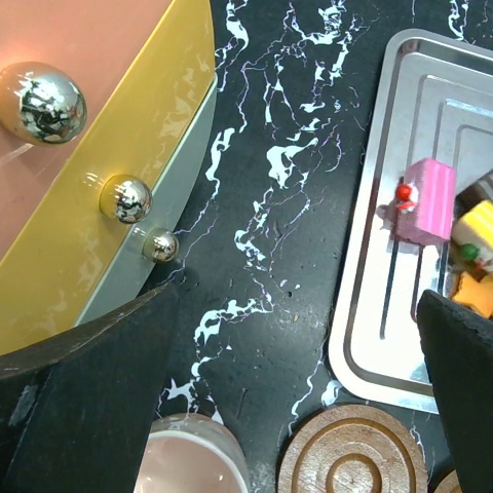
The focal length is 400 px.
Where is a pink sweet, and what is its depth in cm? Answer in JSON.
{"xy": [426, 200], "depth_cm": 31.7}
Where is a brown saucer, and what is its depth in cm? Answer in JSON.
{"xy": [352, 452], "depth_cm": 28.9}
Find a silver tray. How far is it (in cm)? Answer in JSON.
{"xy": [365, 308], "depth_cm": 32.5}
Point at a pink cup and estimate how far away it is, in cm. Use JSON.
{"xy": [190, 462], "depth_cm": 26.9}
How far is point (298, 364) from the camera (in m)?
0.308
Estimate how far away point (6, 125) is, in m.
0.110
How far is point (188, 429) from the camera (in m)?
0.217
